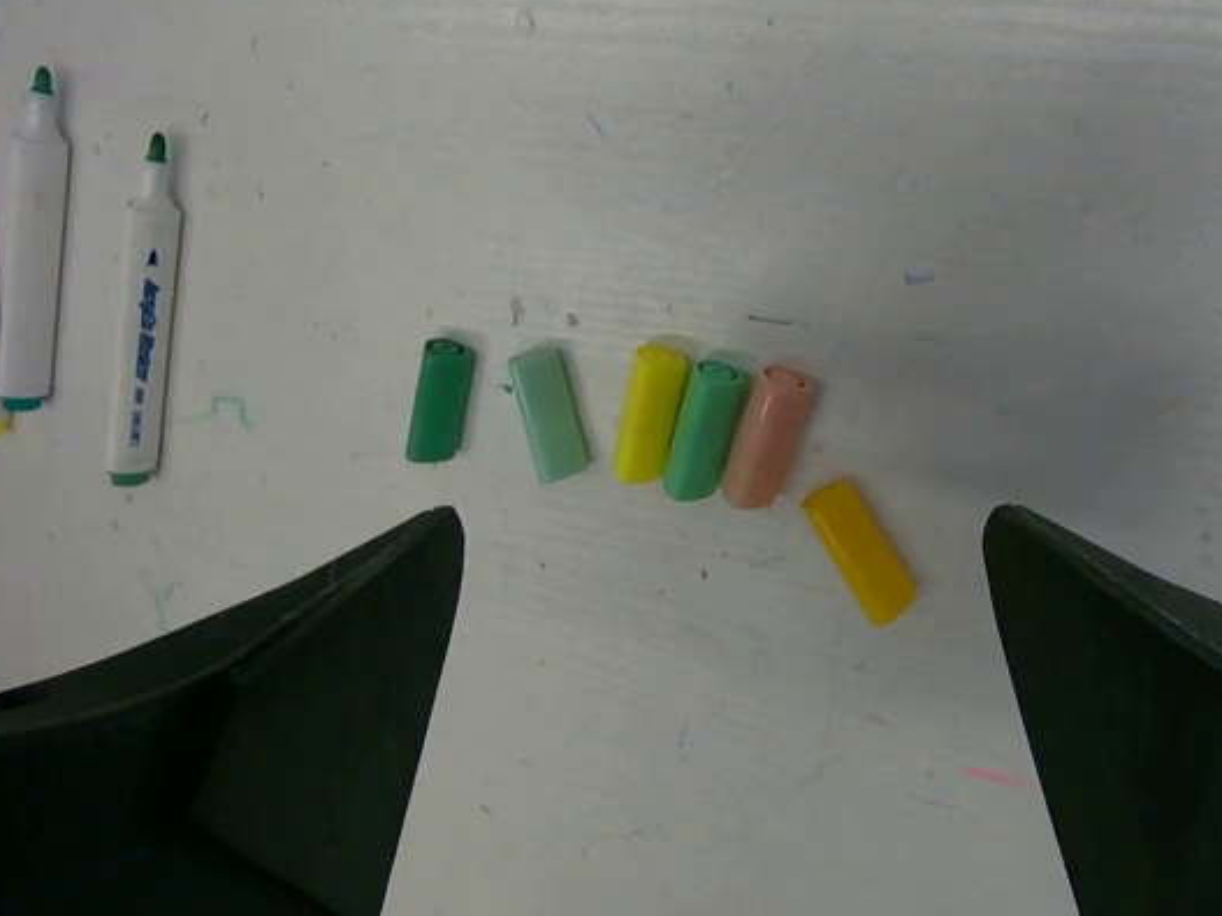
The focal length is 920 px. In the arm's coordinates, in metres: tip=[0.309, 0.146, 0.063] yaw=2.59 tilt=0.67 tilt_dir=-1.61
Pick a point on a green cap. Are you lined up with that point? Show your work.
Green cap: at (715, 404)
Spot straight below the gripper: (807, 395)
Gap right in the image ≈ -0.020 m
Gap up in the image ≈ -0.004 m
Image right, in the arm's axes = (cos(yaw), sin(yaw)) = (cos(2.59), sin(2.59)) = (-0.852, 0.524)
Image up, in the arm's axes = (-sin(yaw), cos(yaw)) = (-0.524, -0.852)
Move = gap right × image right + gap up × image up = -0.020 × (-0.852, 0.524) + (-0.004) × (-0.524, -0.852) = (0.019, -0.007) m
New position = tip + move = (0.309, 0.146) + (0.019, -0.007) = (0.328, 0.139) m
Length of the move = √(0.019² + (-0.007)²) = 0.02025 m
Lined up (within 0.02 m)? 0.02025 ≥ 0.02, so no
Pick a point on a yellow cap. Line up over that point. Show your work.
Yellow cap: at (838, 511)
Spot straight below the gripper: (807, 395)
Gap right in the image ≈ 0.008 m
Gap up in the image ≈ -0.026 m
Image right, in the arm's axes = (cos(yaw), sin(yaw)) = (cos(2.59), sin(2.59)) = (-0.852, 0.524)
Image up, in the arm's axes = (-sin(yaw), cos(yaw)) = (-0.524, -0.852)
Move = gap right × image right + gap up × image up = 0.008 × (-0.852, 0.524) + (-0.026) × (-0.524, -0.852) = (0.007, 0.026) m
New position = tip + move = (0.309, 0.146) + (0.007, 0.026) = (0.316, 0.172) m
Length of the move = √(0.007² + 0.026²) = 0.027 m
Lined up already (within 0.02 m)? 0.027 ≥ 0.02, so no
